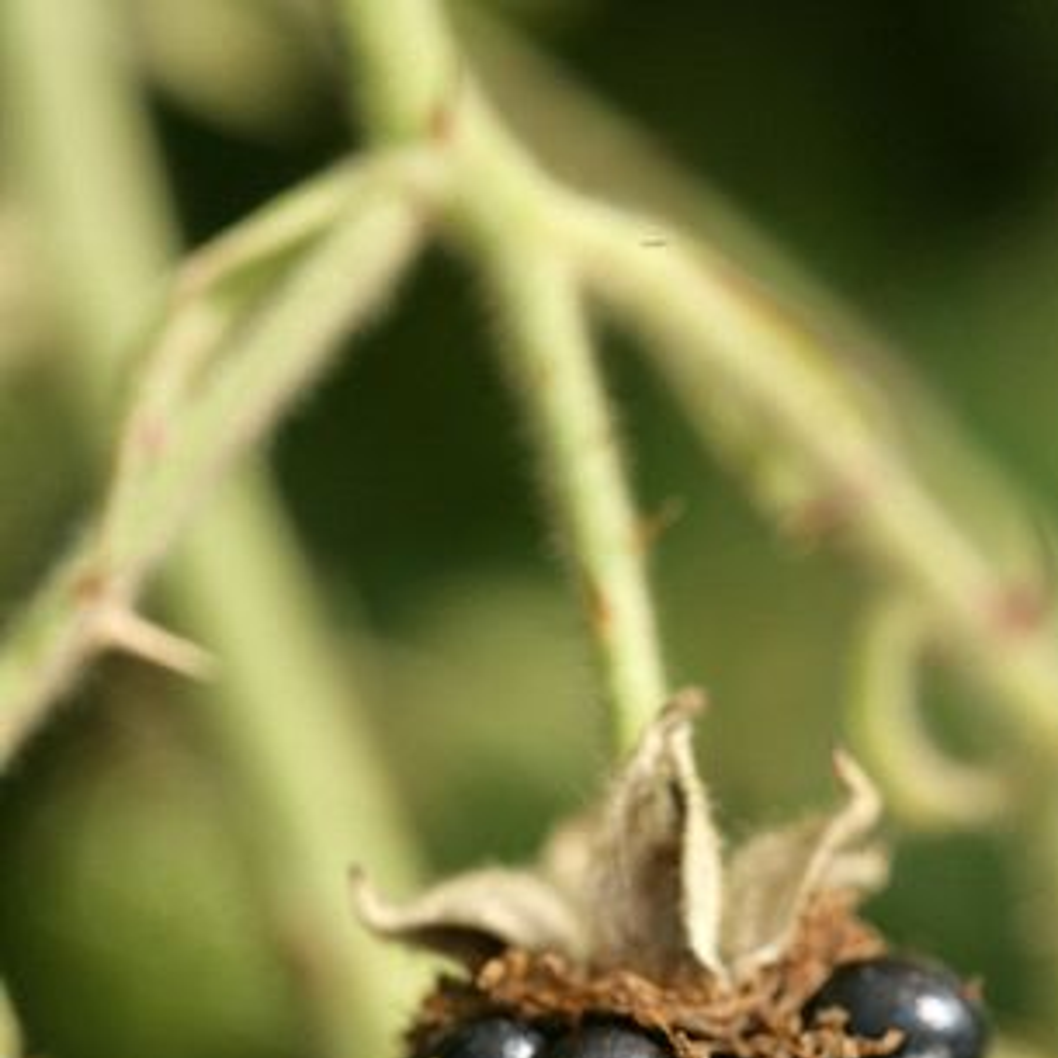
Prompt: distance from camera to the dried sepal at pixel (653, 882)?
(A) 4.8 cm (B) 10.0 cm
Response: B

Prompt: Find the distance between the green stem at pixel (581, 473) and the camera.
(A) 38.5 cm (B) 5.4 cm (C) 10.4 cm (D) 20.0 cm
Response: C

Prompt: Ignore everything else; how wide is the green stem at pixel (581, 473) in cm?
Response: 0.2 cm

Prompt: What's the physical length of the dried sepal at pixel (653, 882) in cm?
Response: 1.2 cm

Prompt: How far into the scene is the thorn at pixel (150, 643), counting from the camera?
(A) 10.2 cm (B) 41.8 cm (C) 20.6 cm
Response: A

